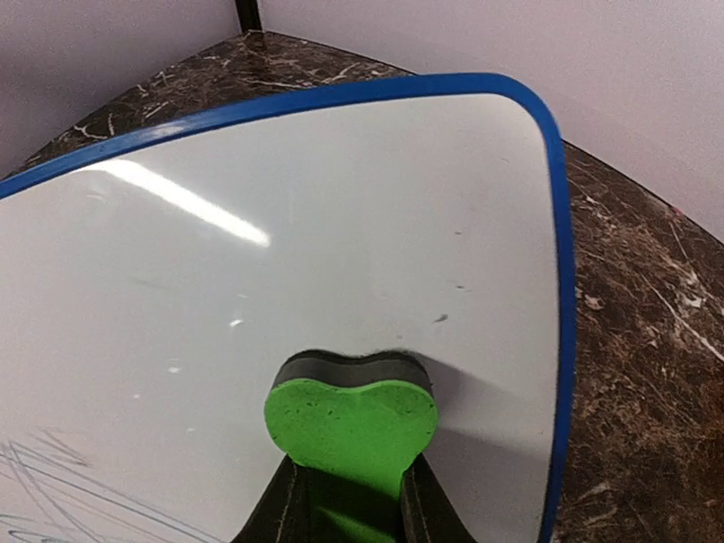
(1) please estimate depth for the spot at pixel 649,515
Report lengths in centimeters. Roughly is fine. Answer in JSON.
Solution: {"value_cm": 15}
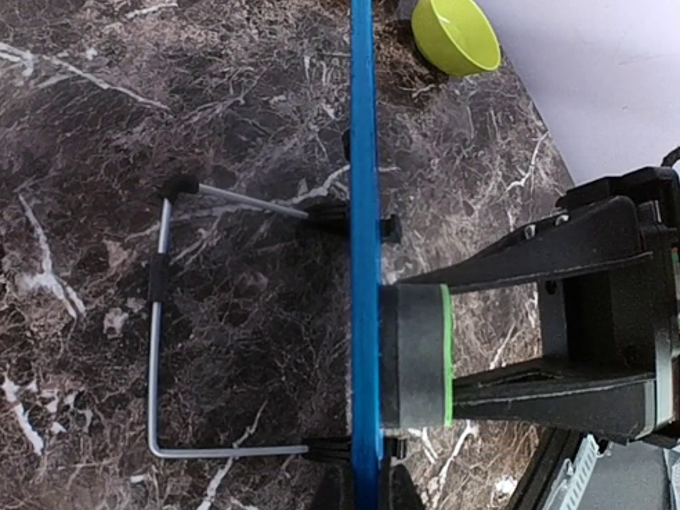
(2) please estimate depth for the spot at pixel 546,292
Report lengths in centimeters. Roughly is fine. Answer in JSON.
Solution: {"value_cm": 19}
